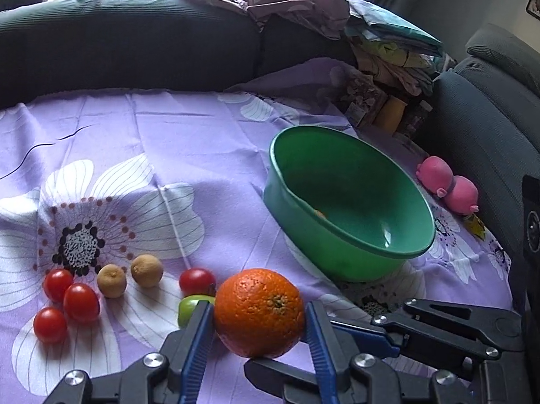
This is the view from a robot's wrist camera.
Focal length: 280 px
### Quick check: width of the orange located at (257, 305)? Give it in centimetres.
approx. 3.8 centimetres

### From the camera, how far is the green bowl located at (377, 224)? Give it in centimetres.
approx. 34.7 centimetres

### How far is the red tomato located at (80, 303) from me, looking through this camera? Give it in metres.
approx. 0.160 metres

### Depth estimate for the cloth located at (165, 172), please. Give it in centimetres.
approx. 26.5 centimetres

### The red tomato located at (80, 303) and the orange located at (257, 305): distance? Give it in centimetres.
approx. 14.1 centimetres

